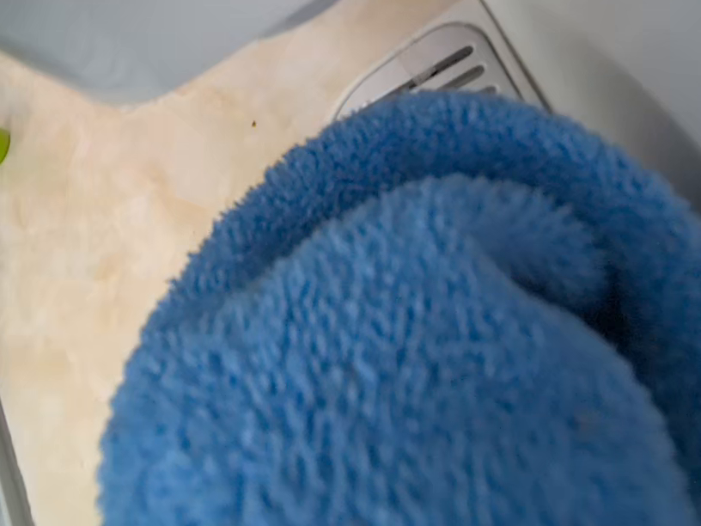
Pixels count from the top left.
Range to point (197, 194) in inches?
11.0 inches
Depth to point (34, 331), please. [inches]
12.2 inches
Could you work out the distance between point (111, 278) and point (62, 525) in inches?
4.3 inches
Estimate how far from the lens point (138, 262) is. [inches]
11.2 inches
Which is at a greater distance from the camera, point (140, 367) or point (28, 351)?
point (28, 351)
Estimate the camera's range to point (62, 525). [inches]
10.7 inches
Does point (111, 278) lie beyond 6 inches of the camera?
yes
